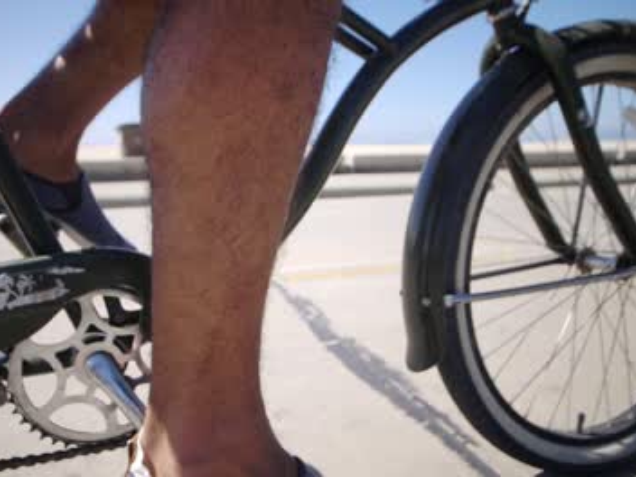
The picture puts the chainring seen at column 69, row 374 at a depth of 64.7 cm.
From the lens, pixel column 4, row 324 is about 58.8 cm away.
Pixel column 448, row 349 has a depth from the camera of 71.6 cm.
